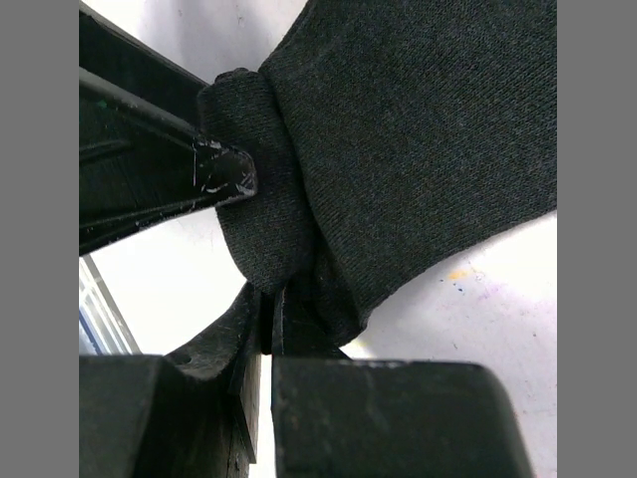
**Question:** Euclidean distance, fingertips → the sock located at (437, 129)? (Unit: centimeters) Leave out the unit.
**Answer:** 8.0

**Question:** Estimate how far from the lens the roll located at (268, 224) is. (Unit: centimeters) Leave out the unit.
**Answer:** 12.7

